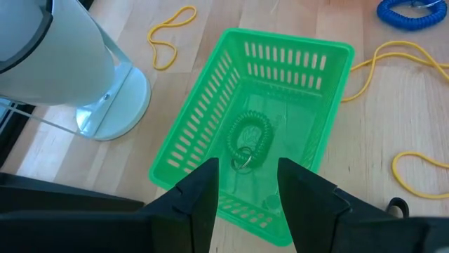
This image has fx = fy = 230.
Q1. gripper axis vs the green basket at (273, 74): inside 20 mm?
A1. No

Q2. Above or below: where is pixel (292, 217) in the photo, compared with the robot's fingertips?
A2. Below.

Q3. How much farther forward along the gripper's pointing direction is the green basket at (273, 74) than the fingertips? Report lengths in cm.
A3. About 13.6 cm.

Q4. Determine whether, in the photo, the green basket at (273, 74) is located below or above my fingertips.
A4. Above.

